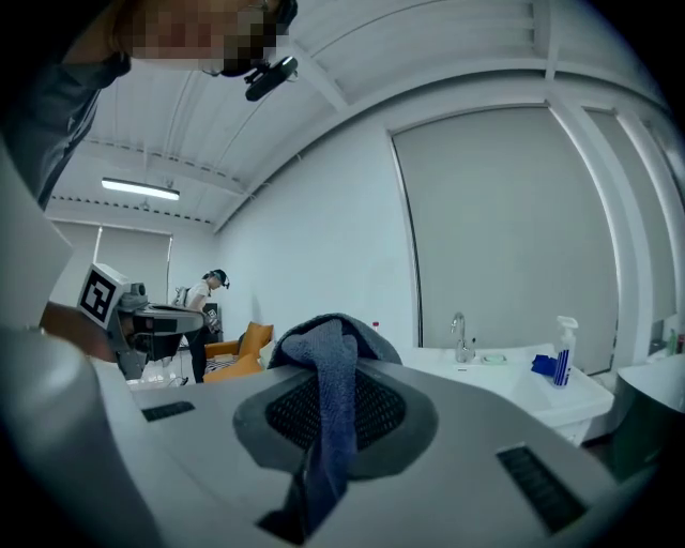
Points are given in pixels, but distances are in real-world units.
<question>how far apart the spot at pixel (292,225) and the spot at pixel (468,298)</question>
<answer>around 1.63m</answer>
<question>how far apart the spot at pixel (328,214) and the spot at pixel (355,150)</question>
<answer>around 0.63m</answer>
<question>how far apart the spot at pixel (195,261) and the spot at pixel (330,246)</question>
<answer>around 3.51m</answer>
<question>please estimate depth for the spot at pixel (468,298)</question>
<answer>around 0.84m</answer>
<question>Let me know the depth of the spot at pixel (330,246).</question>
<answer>around 1.28m</answer>
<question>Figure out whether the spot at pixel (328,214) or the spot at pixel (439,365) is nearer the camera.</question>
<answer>the spot at pixel (439,365)</answer>
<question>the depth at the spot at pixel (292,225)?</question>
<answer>around 1.60m</answer>
